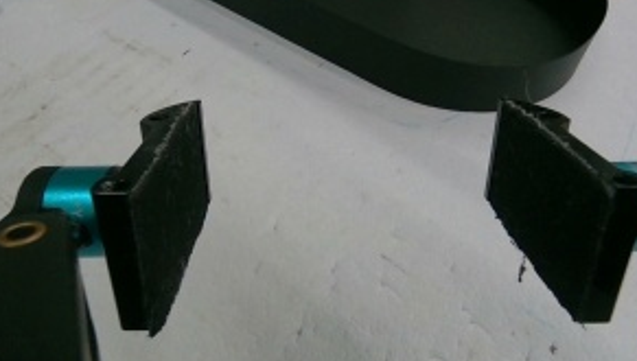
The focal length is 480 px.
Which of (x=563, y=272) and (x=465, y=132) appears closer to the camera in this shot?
(x=563, y=272)

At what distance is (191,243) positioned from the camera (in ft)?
0.33

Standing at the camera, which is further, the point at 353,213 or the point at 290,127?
the point at 290,127

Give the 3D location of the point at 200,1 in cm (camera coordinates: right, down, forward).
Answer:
(-7.1, -10.7, 27.8)

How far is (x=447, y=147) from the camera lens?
0.716 feet

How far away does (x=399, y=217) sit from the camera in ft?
0.64

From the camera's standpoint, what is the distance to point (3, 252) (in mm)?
65

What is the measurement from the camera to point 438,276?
0.18 meters

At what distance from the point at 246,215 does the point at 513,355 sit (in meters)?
0.11

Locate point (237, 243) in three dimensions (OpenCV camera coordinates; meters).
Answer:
(-0.031, 0.024, 0.184)

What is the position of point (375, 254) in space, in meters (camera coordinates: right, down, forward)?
(0.022, 0.028, 0.184)

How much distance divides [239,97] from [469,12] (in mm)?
154

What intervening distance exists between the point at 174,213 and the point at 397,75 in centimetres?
16.2

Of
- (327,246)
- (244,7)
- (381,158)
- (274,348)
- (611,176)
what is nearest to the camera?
(611,176)

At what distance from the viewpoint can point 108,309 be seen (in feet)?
0.54

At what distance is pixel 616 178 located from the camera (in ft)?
0.25

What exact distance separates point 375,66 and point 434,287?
4.38 inches

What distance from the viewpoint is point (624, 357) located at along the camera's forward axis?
0.17m

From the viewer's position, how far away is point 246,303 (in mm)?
170

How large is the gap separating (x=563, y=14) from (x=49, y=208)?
0.30 m

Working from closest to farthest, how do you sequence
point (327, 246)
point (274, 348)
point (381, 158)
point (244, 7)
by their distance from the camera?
point (274, 348)
point (327, 246)
point (381, 158)
point (244, 7)

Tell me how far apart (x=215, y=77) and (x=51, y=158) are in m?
0.08

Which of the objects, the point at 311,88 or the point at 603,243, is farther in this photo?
the point at 311,88
